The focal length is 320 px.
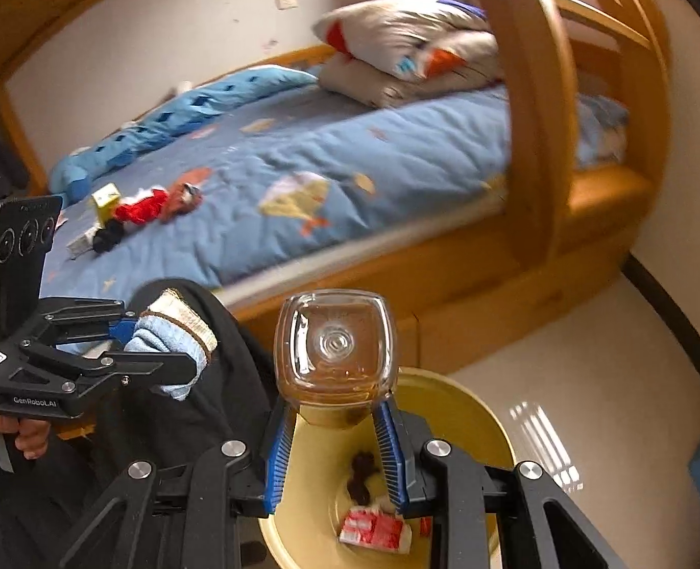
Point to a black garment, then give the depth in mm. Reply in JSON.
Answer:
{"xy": [211, 377], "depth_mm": 261}

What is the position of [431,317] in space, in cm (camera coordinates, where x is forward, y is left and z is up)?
(46.2, -12.4, -4.9)

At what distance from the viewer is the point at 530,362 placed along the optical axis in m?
0.612

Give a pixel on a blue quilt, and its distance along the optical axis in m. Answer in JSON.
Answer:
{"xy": [313, 173], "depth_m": 0.469}

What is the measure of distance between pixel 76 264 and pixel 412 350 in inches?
28.55

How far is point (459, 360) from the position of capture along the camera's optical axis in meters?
0.600

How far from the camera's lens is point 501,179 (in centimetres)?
37.6

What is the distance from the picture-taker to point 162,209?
46.7 centimetres

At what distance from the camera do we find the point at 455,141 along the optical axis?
441 mm

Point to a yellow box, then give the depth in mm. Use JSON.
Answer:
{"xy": [106, 201], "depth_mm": 429}

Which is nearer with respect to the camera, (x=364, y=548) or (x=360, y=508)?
(x=364, y=548)

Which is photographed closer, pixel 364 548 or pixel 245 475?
pixel 245 475

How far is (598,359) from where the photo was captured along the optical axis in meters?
0.566

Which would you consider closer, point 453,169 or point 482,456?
point 482,456

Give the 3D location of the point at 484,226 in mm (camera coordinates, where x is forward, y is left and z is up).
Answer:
(418, -194, 86)

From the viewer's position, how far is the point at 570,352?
600 millimetres

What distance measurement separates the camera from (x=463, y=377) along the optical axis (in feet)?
2.058

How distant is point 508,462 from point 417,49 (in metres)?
0.795

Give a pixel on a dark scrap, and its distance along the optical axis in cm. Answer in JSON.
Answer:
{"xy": [361, 474], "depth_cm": 49.6}

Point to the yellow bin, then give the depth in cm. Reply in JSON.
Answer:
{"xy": [466, 408], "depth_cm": 32.6}

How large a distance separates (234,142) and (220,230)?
505mm

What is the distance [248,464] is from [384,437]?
0.041m
